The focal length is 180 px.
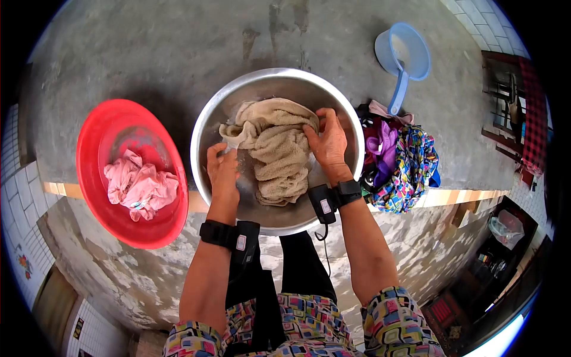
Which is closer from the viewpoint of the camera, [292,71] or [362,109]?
[292,71]

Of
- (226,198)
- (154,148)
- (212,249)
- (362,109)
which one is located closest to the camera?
(212,249)

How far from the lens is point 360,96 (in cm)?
40.0

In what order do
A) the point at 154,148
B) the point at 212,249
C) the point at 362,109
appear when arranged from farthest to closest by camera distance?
the point at 362,109
the point at 154,148
the point at 212,249

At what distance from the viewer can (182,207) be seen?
0.34 meters

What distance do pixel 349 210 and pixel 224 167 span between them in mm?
221

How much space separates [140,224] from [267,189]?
14.76 inches

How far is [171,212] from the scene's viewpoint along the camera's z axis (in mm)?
406

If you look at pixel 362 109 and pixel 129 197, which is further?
pixel 362 109

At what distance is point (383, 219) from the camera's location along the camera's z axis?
1.19m

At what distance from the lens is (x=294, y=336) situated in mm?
251

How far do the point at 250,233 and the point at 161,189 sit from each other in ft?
0.88

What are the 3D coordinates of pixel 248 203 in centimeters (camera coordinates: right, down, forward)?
(-7.5, 4.9, 43.8)

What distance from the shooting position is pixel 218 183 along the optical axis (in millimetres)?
285

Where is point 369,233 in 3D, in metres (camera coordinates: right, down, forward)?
(0.150, 0.084, 0.268)

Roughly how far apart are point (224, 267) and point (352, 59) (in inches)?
20.83

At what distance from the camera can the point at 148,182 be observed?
0.35 meters

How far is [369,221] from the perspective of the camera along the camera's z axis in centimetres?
27.5

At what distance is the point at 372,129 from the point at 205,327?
50.2cm

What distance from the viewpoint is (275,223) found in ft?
1.38

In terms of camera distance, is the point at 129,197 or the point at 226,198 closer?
the point at 226,198

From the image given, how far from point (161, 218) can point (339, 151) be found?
1.483 feet

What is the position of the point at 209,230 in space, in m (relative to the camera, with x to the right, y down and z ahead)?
(-0.108, 0.073, 0.262)
